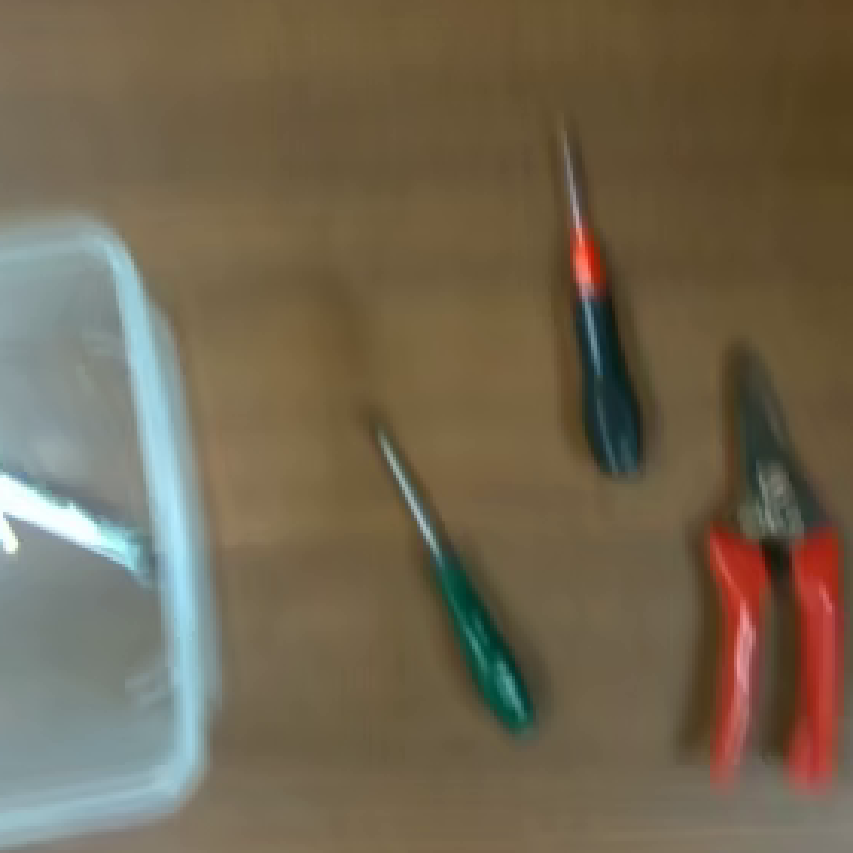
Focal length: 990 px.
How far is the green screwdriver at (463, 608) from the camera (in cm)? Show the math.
Real span ≈ 13.4 cm
Edge pixels: (372, 425), (526, 733)
Span in the image = √((526 − 372)² + (733 − 425)²) = 344 px
Depth = focal length × real span ÷ span in the image = 990 × 13.4 ÷ 344 = 38.6 cm
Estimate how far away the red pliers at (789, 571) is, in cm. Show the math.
Real span ≈ 5.0 cm
Edge pixels: (711, 571), (839, 571)
Span in the image = 839 − 711 = 128 px
Depth = focal length × real span ÷ span in the image = 990 × 5.0 ÷ 128 = 38.7 cm
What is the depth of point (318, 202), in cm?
42.1
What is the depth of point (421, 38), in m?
0.43
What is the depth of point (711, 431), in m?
0.41
